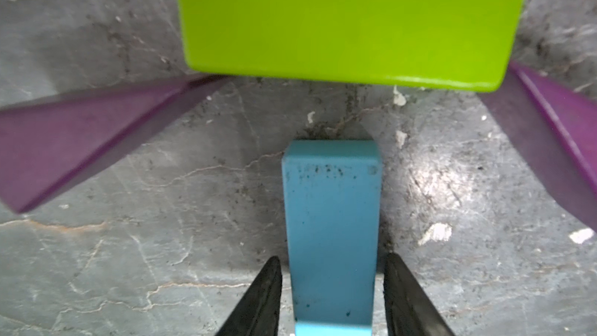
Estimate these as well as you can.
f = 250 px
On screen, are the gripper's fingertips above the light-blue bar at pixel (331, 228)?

No

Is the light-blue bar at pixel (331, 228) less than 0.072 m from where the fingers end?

Yes

